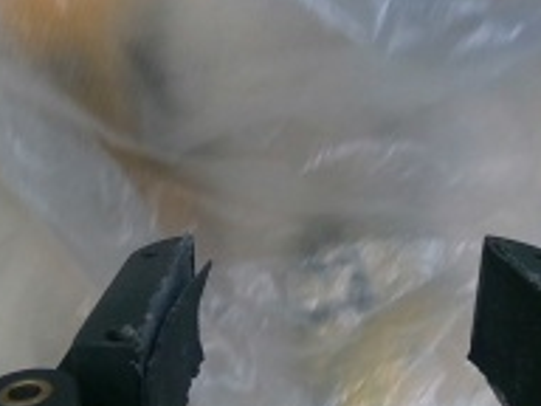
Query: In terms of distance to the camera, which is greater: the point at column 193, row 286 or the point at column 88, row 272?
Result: The point at column 88, row 272.
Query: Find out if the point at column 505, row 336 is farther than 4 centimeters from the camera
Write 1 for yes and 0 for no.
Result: 1
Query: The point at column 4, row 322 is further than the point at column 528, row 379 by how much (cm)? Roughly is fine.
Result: 15 centimeters.
